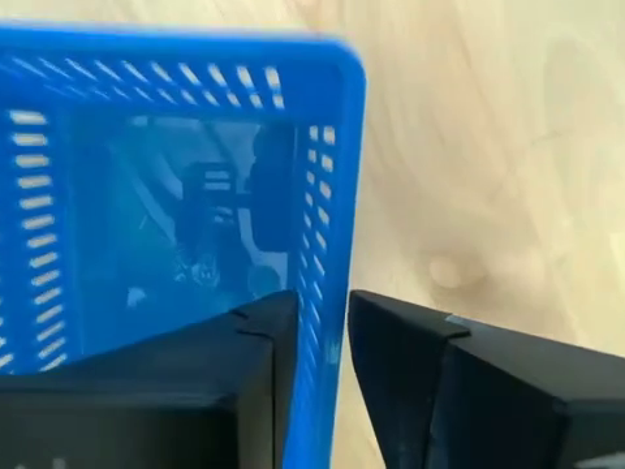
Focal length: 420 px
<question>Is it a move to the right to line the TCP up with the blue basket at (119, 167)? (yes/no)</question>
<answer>No.</answer>
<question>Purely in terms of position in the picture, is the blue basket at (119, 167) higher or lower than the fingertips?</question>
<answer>Higher.</answer>
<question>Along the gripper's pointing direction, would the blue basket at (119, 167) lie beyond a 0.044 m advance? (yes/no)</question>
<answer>Yes.</answer>
